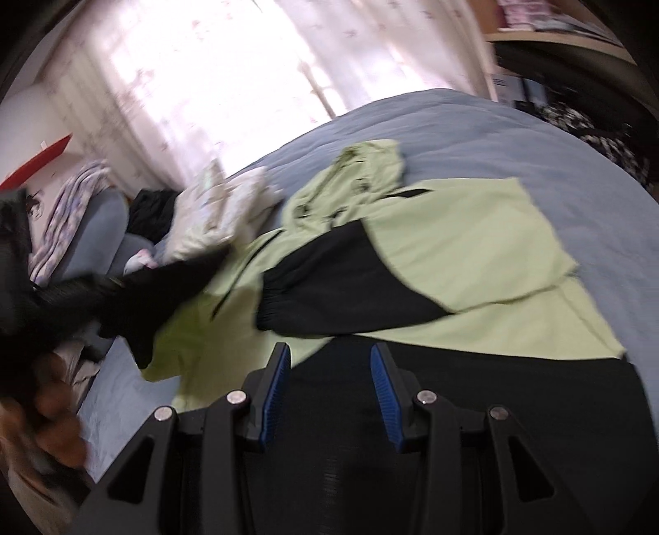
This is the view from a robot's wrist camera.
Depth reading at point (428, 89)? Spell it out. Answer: Eight hundred thirty-three millimetres.
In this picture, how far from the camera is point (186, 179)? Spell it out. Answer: One thousand two hundred fifty millimetres.
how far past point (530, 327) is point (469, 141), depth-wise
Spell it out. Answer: Two hundred fifty-three millimetres.
